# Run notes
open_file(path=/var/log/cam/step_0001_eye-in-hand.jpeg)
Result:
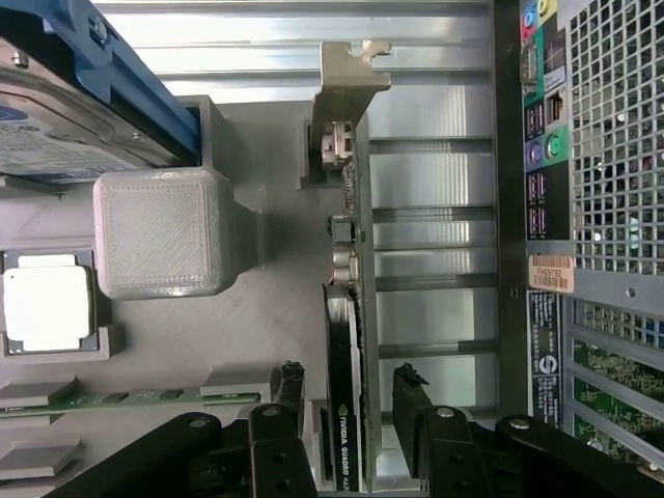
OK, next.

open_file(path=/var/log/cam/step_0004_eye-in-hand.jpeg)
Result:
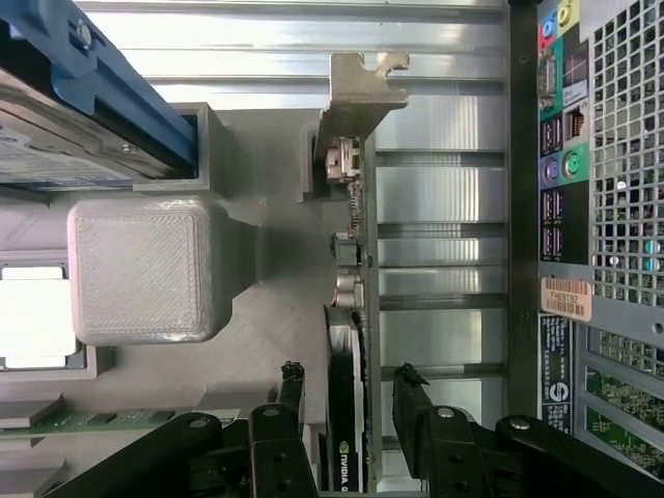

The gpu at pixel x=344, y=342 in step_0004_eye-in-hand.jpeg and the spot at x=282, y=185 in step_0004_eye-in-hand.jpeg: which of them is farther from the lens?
The spot at x=282, y=185 in step_0004_eye-in-hand.jpeg
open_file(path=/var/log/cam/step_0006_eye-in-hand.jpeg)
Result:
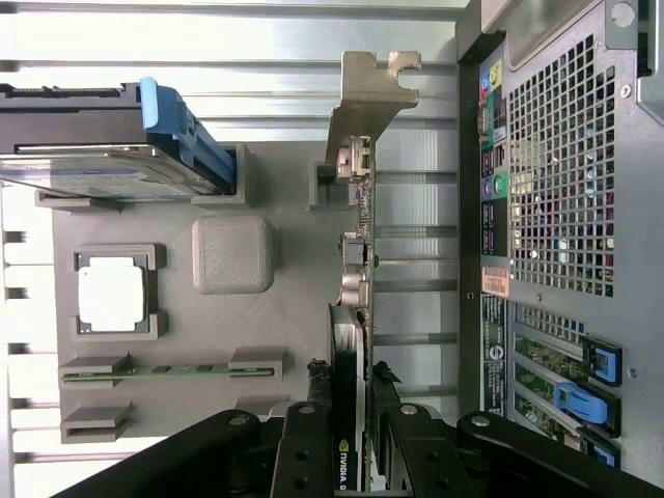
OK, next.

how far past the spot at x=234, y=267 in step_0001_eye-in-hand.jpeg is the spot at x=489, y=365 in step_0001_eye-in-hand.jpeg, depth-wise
Around 14.6 centimeters
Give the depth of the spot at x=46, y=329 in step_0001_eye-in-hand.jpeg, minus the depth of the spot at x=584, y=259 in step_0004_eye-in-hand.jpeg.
3.0 centimeters
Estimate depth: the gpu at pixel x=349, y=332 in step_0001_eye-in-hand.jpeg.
Around 15.5 centimeters
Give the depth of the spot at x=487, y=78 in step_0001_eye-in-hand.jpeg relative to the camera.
Around 23.6 centimeters
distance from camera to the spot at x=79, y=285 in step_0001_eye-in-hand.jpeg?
Around 20.8 centimeters
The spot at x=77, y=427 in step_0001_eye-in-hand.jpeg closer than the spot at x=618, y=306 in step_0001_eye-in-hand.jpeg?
No
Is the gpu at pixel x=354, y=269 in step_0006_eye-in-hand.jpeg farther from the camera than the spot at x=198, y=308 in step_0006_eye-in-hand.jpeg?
No
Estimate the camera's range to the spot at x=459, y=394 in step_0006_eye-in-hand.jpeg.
Around 29.8 centimeters
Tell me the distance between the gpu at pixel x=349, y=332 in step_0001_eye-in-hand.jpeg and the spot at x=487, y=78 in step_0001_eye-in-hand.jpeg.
Around 17.6 centimeters
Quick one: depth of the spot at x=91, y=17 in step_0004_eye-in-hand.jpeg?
Around 21.6 centimeters
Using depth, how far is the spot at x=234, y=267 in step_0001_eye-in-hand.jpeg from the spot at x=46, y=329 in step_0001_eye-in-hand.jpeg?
Around 17.1 centimeters
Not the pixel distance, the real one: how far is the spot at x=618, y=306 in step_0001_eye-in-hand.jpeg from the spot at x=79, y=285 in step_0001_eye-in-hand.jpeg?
Around 24.6 centimeters
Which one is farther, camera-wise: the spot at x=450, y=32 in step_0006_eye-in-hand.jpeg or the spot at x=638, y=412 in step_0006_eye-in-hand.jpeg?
The spot at x=450, y=32 in step_0006_eye-in-hand.jpeg
